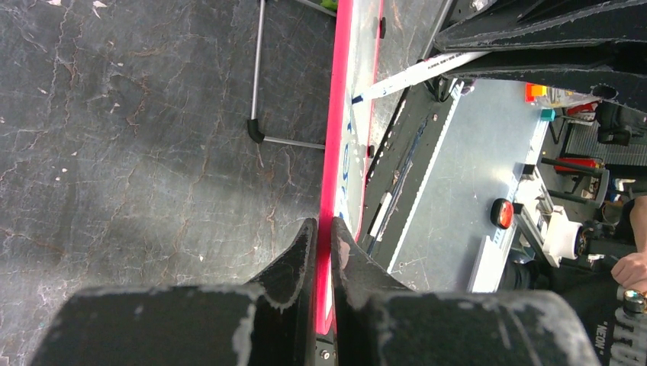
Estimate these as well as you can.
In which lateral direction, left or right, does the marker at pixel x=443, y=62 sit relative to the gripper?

right

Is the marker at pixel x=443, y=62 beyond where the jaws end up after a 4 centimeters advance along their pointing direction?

yes

